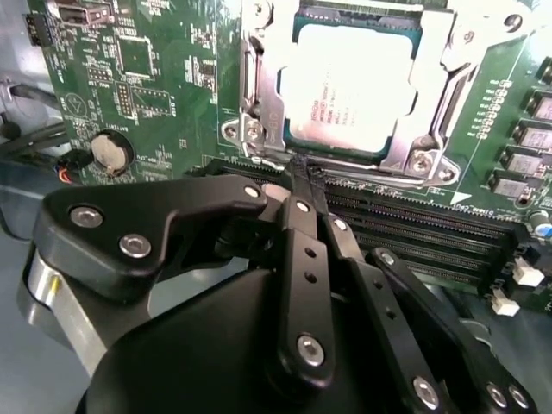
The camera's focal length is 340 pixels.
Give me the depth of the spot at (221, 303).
It's about 7.3 centimetres away.
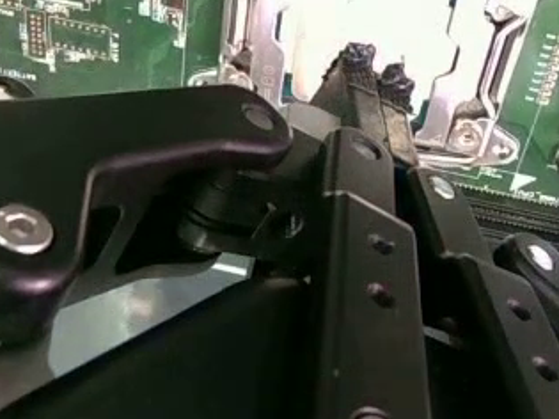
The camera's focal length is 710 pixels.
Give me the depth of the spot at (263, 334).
It's about 8.1 centimetres away.
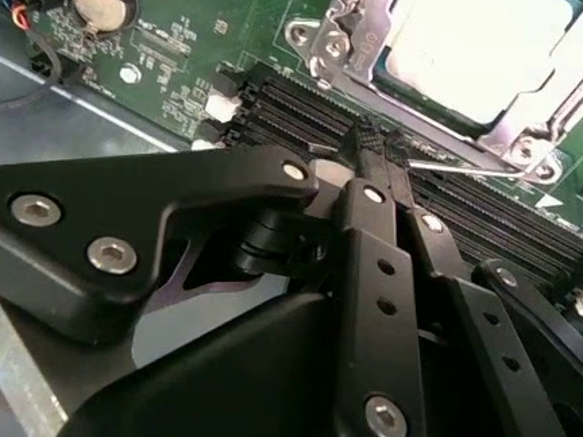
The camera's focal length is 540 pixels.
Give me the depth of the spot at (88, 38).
It's about 18.8 centimetres away.
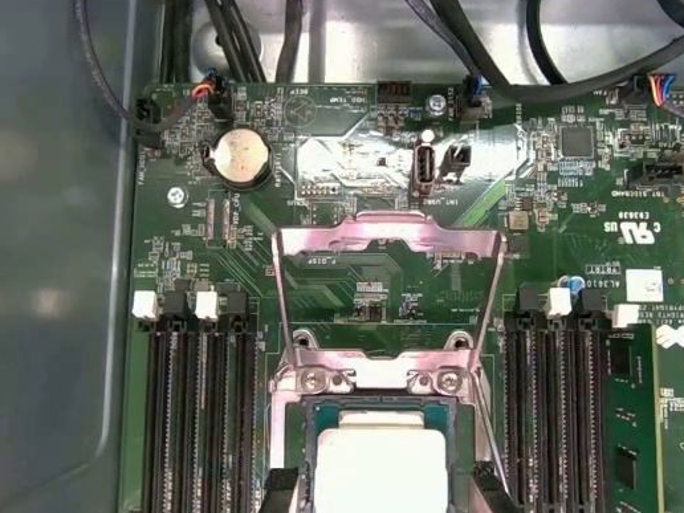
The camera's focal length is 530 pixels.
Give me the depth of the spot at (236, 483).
It's about 17.8 centimetres away.
